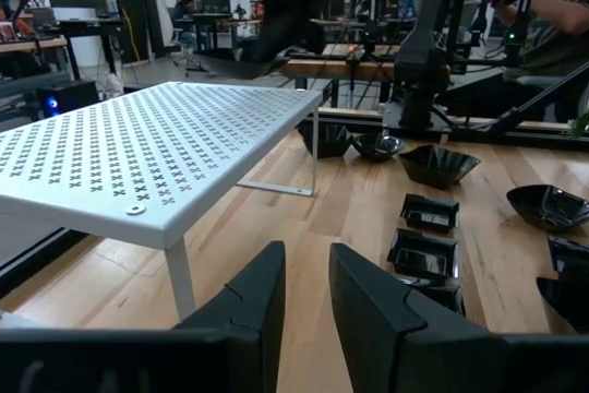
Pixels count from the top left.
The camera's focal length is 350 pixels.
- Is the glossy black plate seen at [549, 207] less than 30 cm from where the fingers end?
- No
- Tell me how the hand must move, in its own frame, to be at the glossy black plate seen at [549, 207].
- 30.9 cm right; 9.6 cm down; 29.5 cm forward
